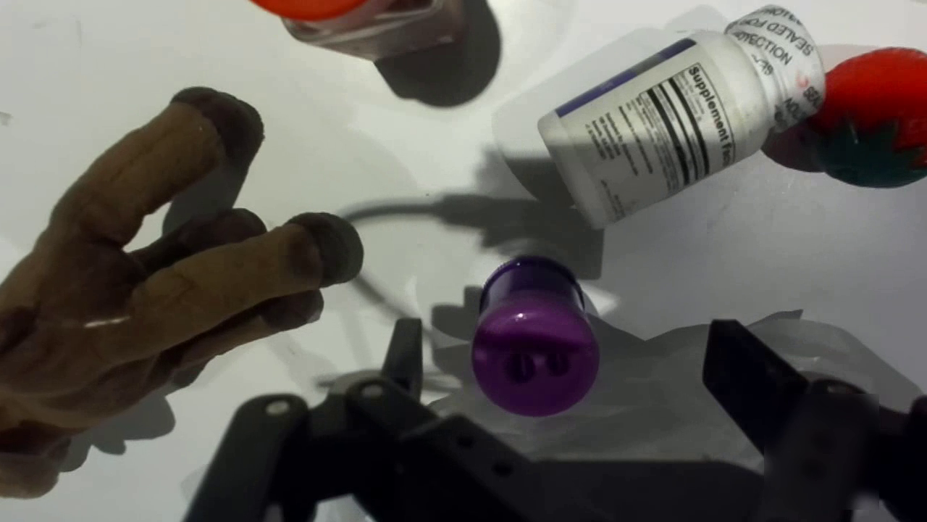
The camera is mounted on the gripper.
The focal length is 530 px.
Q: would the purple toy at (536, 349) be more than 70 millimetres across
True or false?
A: False
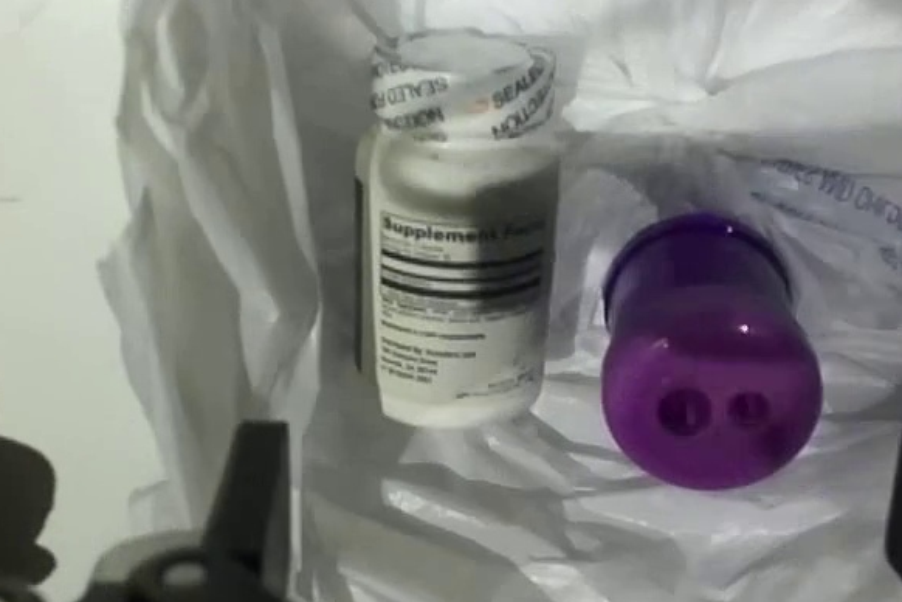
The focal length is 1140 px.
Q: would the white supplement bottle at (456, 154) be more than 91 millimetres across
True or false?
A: False
